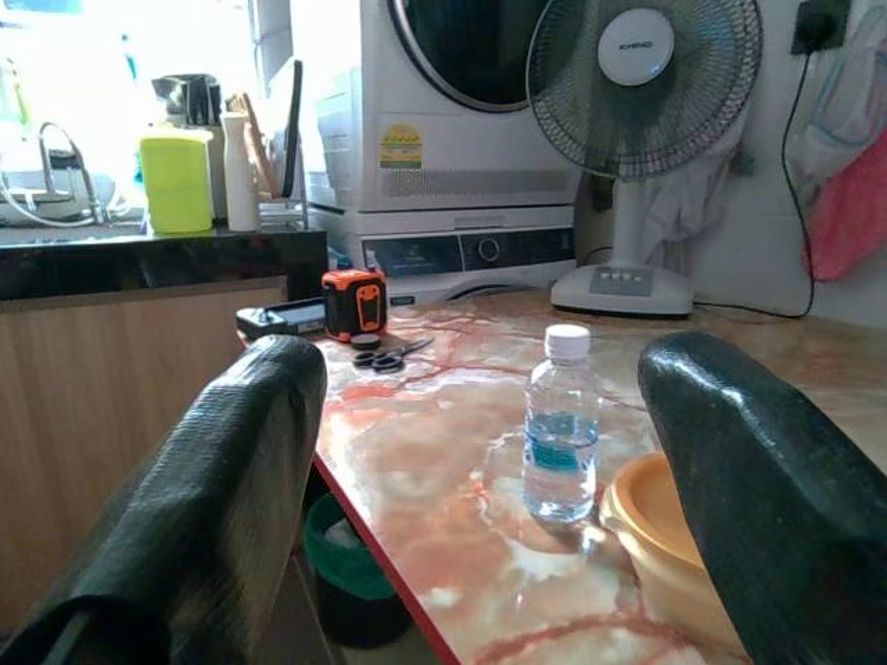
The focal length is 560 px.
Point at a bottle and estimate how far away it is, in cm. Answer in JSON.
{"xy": [561, 387], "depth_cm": 38.0}
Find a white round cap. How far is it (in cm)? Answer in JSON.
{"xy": [635, 47], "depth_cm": 84.3}
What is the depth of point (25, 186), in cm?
134.7
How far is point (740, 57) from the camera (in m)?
0.811
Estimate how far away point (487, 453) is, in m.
0.495
